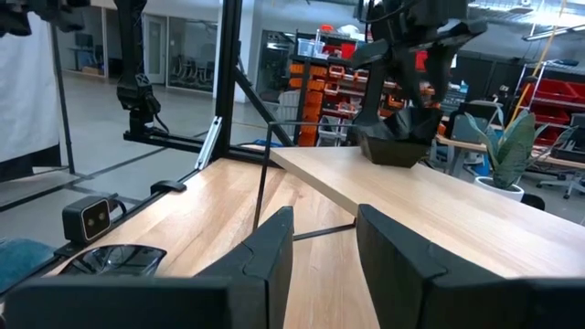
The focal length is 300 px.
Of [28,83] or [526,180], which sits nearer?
[28,83]

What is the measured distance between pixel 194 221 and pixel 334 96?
2.091 meters

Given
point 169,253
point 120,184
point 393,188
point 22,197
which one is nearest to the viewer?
point 393,188

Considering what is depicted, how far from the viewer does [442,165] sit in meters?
2.817

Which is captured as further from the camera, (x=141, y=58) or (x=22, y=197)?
(x=22, y=197)

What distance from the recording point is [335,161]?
0.385 metres

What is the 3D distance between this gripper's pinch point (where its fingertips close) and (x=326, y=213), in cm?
46.2

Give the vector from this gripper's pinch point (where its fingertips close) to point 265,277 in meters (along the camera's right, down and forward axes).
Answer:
(-0.016, 0.003, -0.050)

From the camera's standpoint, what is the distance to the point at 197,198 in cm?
54.4

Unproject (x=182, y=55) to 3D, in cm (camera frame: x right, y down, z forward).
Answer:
(-171.0, -171.7, 453.1)

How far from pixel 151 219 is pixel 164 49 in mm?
4789

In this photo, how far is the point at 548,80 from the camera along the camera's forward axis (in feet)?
11.531

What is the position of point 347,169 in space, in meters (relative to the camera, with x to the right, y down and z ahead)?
(0.065, 0.003, 0.358)

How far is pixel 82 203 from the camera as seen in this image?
376 millimetres

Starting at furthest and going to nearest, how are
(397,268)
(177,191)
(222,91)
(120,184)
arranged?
(120,184), (222,91), (177,191), (397,268)

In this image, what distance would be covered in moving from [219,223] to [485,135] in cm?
57.1

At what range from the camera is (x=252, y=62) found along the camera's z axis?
4.396 m

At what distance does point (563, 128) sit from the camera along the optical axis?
11.128ft

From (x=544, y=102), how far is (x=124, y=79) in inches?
175.51

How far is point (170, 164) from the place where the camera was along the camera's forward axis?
3.018 m

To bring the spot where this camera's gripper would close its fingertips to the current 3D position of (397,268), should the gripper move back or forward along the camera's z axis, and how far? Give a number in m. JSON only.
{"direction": "back", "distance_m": 0.037}

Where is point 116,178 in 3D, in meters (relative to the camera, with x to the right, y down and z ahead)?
(-1.544, 0.102, 2.567)

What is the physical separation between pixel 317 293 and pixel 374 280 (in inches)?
11.33

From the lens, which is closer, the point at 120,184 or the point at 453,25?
the point at 453,25

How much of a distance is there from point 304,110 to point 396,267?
2.705 m

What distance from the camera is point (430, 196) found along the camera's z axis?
30.6 centimetres

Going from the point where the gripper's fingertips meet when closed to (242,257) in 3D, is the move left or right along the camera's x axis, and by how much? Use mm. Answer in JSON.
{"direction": "left", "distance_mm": 22}
